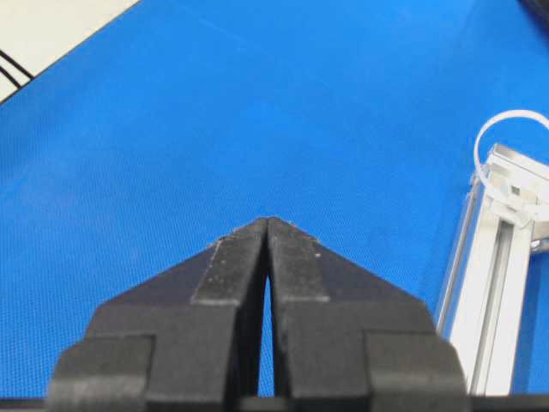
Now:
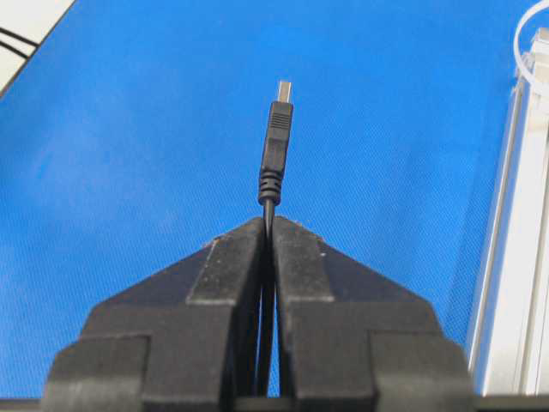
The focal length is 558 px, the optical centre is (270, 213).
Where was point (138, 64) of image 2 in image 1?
[127, 111]
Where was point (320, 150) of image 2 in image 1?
[288, 216]
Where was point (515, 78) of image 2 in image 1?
[469, 185]
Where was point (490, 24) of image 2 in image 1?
[450, 135]
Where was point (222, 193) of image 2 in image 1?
[189, 239]
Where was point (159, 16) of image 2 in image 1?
[153, 73]
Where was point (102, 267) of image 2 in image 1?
[57, 290]
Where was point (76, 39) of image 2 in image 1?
[71, 78]
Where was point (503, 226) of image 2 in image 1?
[451, 308]
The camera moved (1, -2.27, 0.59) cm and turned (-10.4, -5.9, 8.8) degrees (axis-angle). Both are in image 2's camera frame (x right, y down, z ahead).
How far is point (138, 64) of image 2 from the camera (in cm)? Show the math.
Match in image 1: (127, 111)
Lens distortion: small
Without the rotation = (127, 111) rotated by (10.4, 5.9, -8.8) degrees = (159, 25)
Disparity in y = 25 - 64 = -39 px
Pixels from centre = 25 - 213 = -188 px
Depth = (focal length * move down - pixels from centre * move ahead) / disparity = (558 * (-2.27) - (-188) * 0.59) / (-39) = (-1266.66 - (-110.92)) / (-39) = -1155.74 / (-39) = 29.6 cm
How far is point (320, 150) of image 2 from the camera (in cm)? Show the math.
Match in image 1: (288, 216)
Lens distortion: small
Without the rotation = (288, 216) rotated by (10.4, 5.9, -8.8) degrees = (339, 106)
Disparity in y = 106 - 150 = -44 px
Pixels from centre = 106 - 213 = -107 px
Depth = (focal length * move down - pixels from centre * move ahead) / disparity = (558 * (-2.27) - (-107) * 0.59) / (-44) = (-1266.66 - (-63.13)) / (-44) = -1203.53 / (-44) = 27.4 cm
